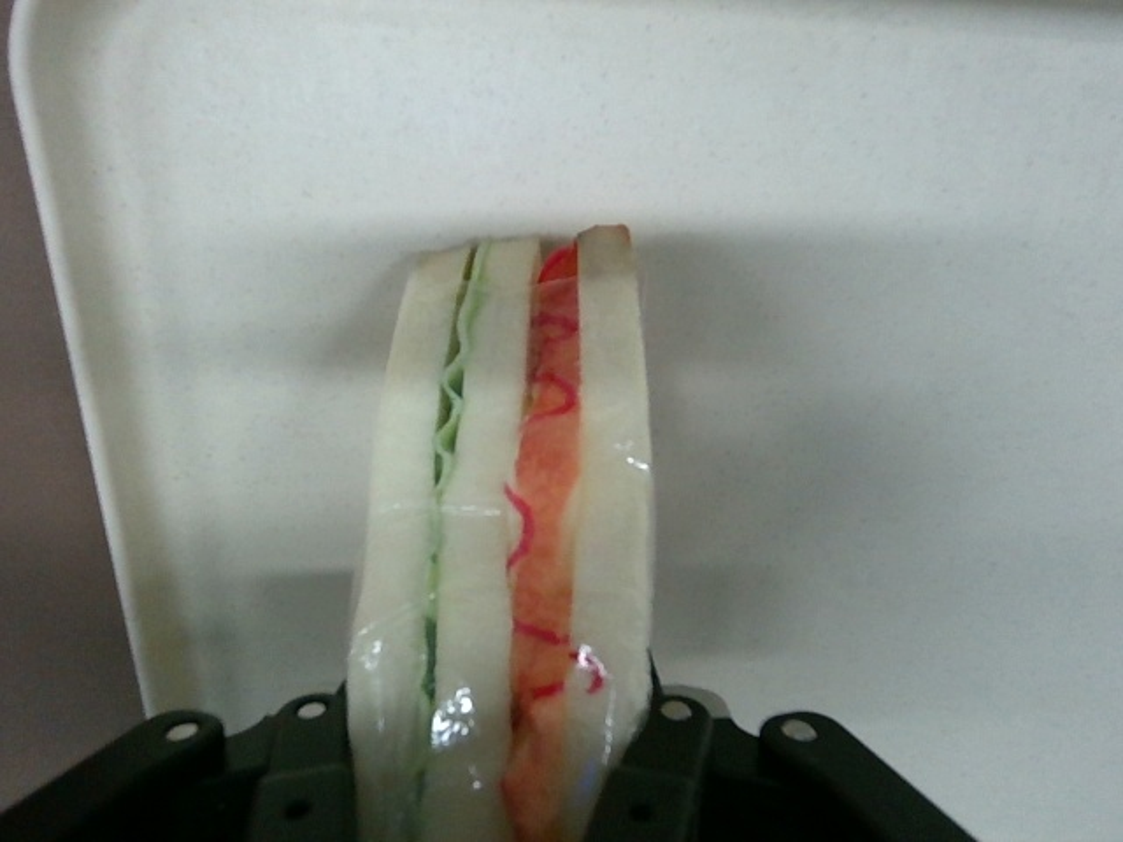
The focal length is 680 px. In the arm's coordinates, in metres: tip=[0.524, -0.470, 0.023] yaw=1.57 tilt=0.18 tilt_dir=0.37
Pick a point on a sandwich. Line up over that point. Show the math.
Sandwich: at (509, 527)
Where the gripper would land: (515, 603)
Offset right in the picture ~ 0.001 m
Offset up in the picture ~ 0.053 m
Picture right, in the arm's axes = (cos(yaw), sin(yaw)) = (cos(1.57), sin(1.57)) = (0.001, 1.000)
Picture up, in the arm's axes = (-sin(yaw), cos(yaw)) = (-1.000, 0.001)
Move = offset right * picture right + offset up * picture up = 0.001 * (0.001, 1.000) + 0.053 * (-1.000, 0.001) = (-0.053, 0.001) m
Goal = tip + move = (0.524, -0.470) + (-0.053, 0.001) = (0.471, -0.469) m
Length of the move = sqrt((-0.053)**2 + 0.001**2) = 0.053 m
Lined up to begin with (within 0.02 m)? 0.053 >= 0.02, so no
